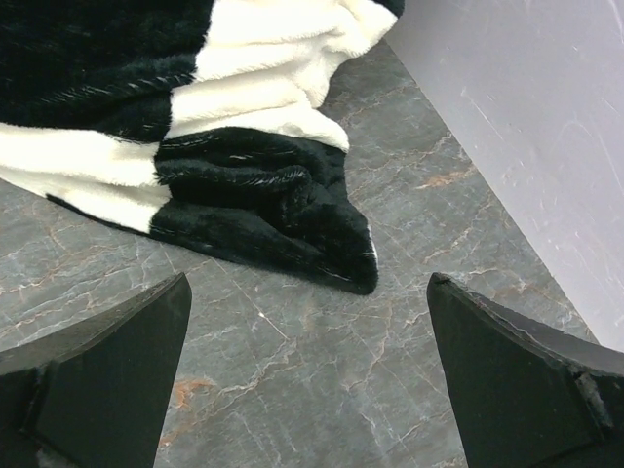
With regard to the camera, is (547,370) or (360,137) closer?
(547,370)

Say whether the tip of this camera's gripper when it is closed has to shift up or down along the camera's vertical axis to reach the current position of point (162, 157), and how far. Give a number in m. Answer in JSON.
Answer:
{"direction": "up", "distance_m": 0.056}

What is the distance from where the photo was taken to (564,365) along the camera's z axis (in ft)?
0.237

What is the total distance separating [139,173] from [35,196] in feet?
0.280

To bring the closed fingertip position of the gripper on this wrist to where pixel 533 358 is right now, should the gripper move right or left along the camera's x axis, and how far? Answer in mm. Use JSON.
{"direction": "right", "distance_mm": 44}

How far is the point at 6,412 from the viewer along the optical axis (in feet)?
0.200

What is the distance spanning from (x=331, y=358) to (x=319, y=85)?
0.590ft

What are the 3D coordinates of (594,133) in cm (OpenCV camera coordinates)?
(20.3, -7.3, 30.0)

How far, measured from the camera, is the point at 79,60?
0.594ft

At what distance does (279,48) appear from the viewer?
0.751 ft

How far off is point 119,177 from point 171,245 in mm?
52

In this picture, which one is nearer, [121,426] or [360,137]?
[121,426]

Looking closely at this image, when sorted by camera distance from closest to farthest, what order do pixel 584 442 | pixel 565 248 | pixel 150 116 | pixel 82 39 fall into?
pixel 584 442
pixel 82 39
pixel 150 116
pixel 565 248

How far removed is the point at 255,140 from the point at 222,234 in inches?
2.21

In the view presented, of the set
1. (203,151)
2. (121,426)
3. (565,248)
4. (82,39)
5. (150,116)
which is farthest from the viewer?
(565,248)

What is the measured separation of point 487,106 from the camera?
0.385 m

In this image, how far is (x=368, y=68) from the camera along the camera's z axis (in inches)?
16.36

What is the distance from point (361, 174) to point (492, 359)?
0.237 meters

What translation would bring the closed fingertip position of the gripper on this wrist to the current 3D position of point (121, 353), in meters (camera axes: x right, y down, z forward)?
(-0.043, 0.011, -0.052)

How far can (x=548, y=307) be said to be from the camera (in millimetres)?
284

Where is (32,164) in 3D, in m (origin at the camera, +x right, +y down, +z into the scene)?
(-0.141, -0.035, 0.211)

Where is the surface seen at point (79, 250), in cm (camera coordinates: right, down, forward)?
(-13.0, 0.9, 23.4)

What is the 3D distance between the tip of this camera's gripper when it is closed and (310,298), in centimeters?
10.0

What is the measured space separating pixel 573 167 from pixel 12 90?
35.6 cm

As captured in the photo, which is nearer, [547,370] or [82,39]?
[547,370]

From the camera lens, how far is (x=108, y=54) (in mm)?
183

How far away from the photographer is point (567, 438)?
69 millimetres
